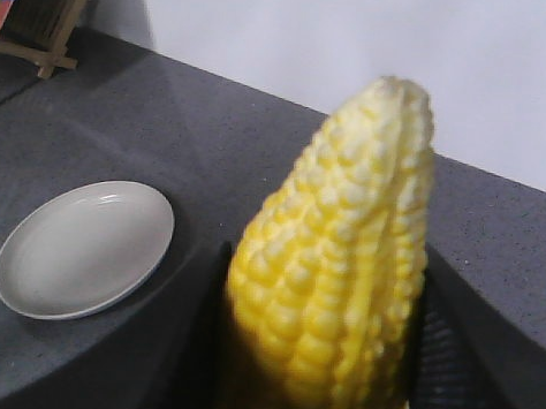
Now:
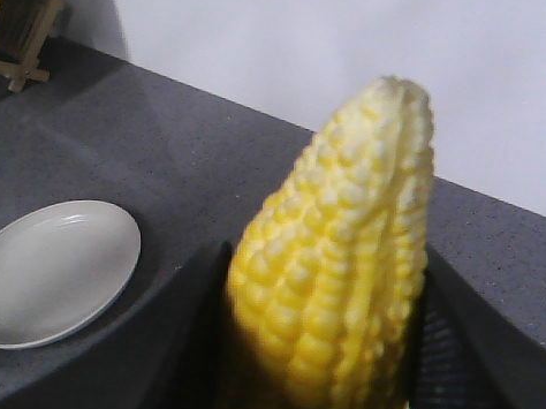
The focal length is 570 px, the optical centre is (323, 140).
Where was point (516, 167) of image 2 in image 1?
[540, 151]
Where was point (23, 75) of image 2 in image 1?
[52, 63]
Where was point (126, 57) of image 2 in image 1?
[151, 46]
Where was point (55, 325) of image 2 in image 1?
[94, 297]
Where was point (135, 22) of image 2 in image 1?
[162, 12]
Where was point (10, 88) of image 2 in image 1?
[40, 75]
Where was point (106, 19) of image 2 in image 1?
[133, 9]
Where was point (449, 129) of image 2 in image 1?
[474, 114]
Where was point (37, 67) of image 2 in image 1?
[65, 55]
